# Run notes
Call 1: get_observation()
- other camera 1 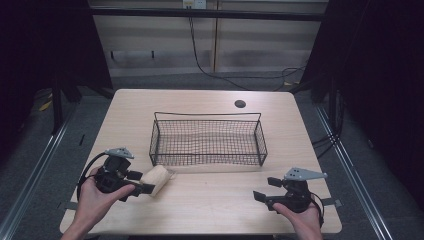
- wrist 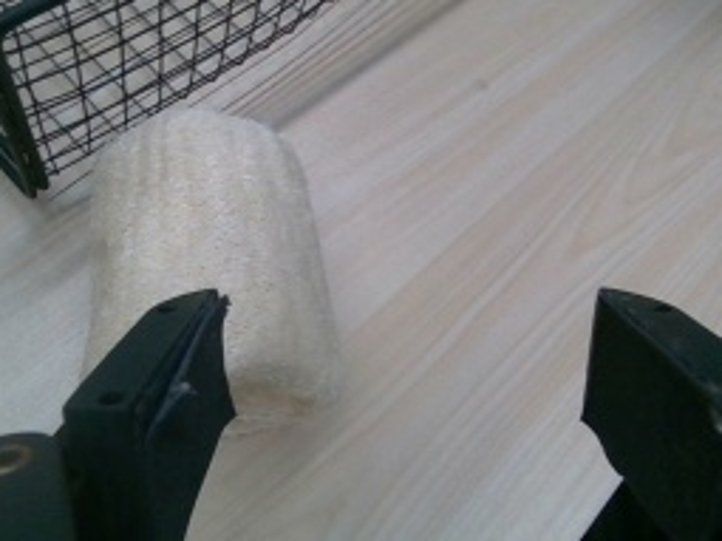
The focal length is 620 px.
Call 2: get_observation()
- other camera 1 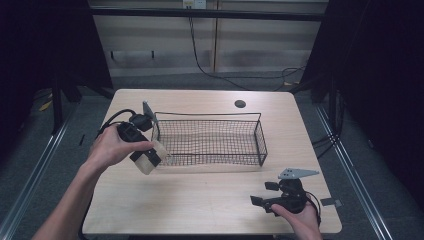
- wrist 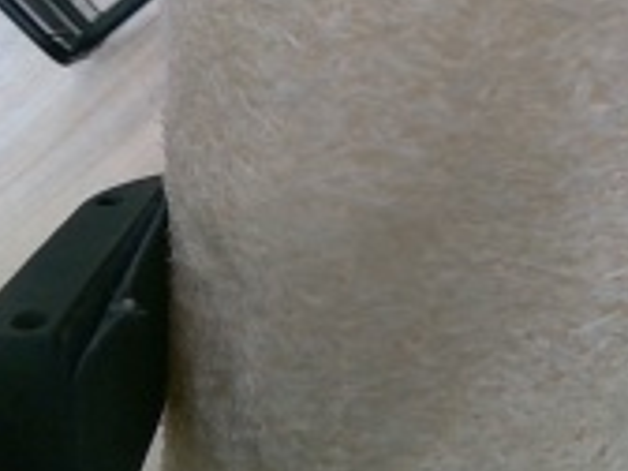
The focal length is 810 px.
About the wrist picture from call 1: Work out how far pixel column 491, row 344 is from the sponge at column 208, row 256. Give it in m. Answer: 0.125 metres
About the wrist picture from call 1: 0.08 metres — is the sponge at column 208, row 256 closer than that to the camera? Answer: no
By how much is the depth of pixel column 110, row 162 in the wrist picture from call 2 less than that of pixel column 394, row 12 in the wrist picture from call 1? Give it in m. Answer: 0.043 metres
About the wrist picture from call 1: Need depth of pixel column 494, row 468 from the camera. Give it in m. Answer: 0.215 metres
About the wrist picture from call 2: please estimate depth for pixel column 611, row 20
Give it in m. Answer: 0.067 metres
